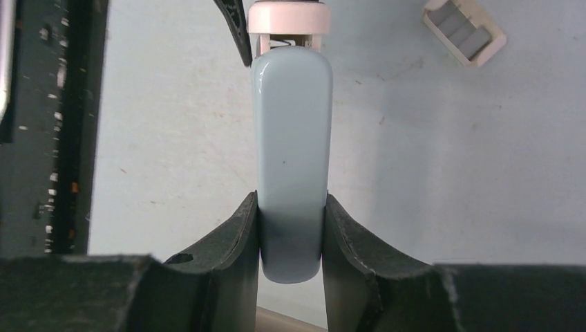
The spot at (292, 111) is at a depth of 103 millimetres.
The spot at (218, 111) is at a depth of 253 millimetres.
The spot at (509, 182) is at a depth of 246 millimetres.
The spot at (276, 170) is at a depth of 111 millimetres.
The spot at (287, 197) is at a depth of 116 millimetres.
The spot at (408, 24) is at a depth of 244 millimetres.
